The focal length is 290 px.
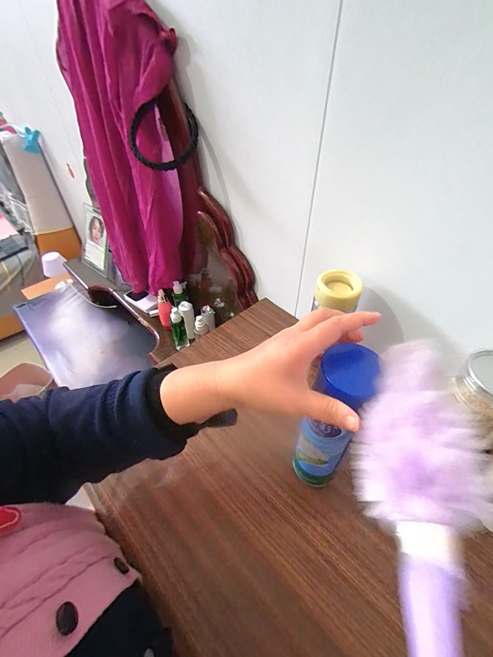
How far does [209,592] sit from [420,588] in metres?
0.288

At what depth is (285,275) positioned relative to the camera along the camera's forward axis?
0.732m

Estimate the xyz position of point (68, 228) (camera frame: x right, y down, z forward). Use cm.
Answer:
(-112.6, -63.3, 184.2)

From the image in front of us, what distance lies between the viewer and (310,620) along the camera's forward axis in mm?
318

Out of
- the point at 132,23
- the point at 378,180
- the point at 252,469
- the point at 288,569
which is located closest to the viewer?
the point at 288,569

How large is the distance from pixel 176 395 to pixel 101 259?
3.922ft

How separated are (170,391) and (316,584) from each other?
0.292 meters

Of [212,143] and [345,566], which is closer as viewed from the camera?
[345,566]

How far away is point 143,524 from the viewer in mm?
386

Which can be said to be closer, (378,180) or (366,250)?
(378,180)

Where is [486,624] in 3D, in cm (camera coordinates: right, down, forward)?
(26.6, 32.9, 32.3)

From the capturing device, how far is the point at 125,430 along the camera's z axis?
290 mm

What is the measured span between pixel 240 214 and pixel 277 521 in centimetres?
59.8

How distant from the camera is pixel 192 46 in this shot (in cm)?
49.9

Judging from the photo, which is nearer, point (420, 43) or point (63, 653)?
point (63, 653)

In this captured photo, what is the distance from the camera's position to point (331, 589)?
1.112 feet

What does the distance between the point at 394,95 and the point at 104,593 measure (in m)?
0.635

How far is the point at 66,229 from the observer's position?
184.8 cm

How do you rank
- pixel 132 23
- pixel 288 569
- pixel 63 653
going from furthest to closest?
pixel 132 23
pixel 288 569
pixel 63 653

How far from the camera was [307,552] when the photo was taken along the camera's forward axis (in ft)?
1.193

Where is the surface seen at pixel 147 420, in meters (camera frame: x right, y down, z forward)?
(-0.098, 0.092, 0.290)

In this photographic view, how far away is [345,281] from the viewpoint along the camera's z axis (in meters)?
0.465

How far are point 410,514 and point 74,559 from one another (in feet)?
0.816
